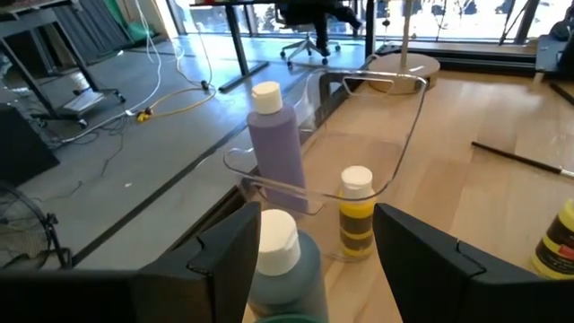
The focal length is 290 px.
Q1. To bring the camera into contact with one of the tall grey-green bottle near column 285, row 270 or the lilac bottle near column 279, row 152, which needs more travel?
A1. The lilac bottle.

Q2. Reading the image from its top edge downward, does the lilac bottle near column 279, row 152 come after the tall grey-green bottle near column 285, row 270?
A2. No.

